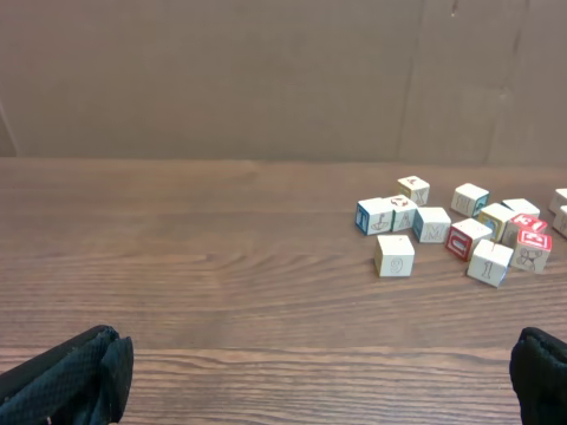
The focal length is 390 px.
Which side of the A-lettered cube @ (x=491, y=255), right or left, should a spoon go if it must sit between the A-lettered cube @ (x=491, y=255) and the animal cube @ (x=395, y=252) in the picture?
Left
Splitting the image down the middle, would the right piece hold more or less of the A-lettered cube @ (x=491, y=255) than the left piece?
More
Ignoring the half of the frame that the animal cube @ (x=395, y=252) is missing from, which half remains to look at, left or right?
Right
